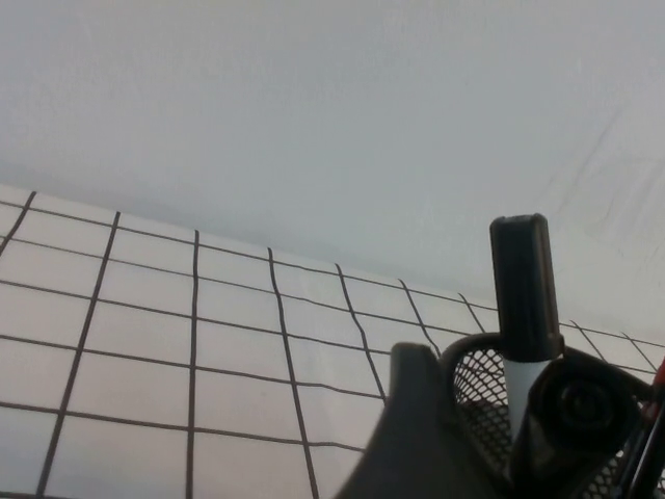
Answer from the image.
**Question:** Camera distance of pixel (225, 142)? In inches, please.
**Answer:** About 15.6 in.

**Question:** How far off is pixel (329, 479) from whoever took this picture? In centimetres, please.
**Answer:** I'd say 25.6 cm.

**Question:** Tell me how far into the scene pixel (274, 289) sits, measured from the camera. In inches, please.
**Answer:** I'd say 15.5 in.

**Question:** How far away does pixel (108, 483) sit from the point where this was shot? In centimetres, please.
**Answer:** It's roughly 22.0 cm from the lens.

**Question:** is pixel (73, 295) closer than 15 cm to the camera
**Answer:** No.

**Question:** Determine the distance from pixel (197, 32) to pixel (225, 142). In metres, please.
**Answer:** That's roughly 0.066 m.

